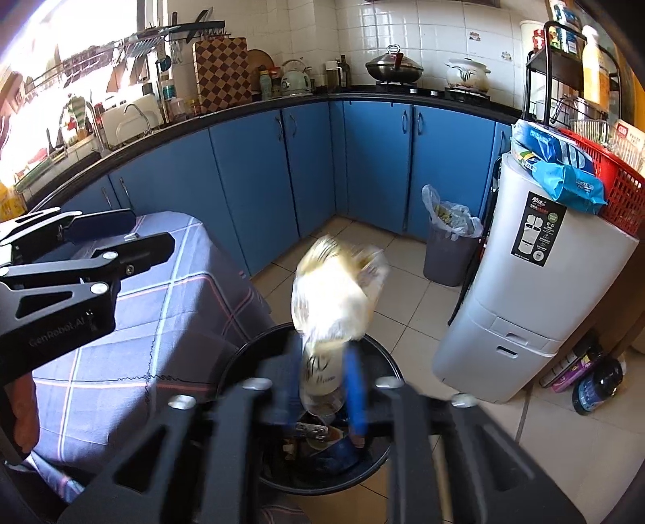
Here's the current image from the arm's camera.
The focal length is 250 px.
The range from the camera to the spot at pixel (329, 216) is 148.0 cm.
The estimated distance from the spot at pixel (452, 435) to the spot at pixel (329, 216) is 147.9 cm.
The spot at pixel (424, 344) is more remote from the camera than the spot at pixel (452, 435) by 79.8 cm.
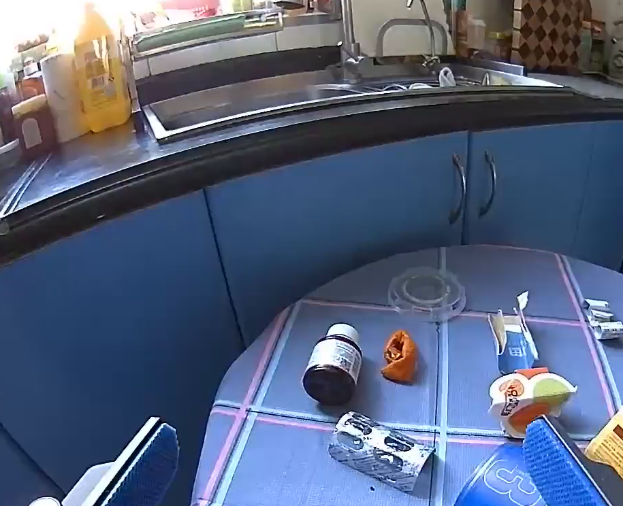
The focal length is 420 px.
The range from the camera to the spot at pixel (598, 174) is 74.7 cm.
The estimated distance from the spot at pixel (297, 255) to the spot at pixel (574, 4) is 123.4 cm.
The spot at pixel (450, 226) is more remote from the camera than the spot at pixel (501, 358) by 26.9 cm.
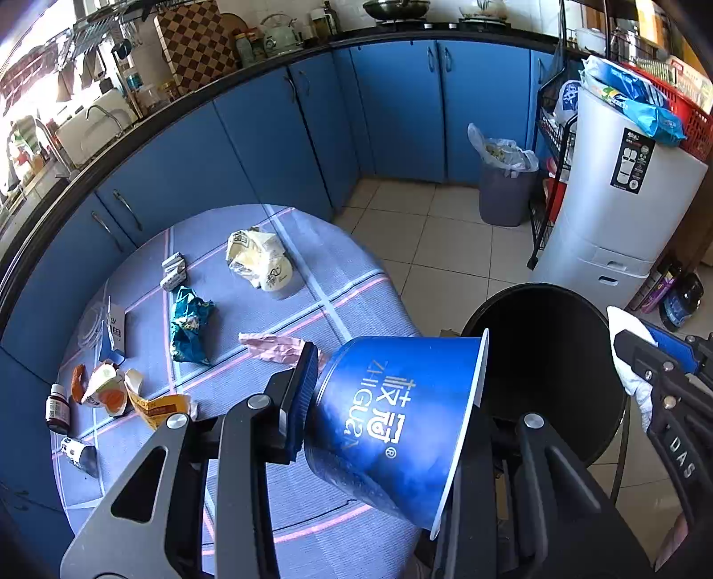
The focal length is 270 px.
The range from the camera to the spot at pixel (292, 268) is 26.4 cm.
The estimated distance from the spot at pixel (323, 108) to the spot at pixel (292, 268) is 97.8 cm.
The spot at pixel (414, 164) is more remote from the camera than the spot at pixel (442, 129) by 20.6 cm.
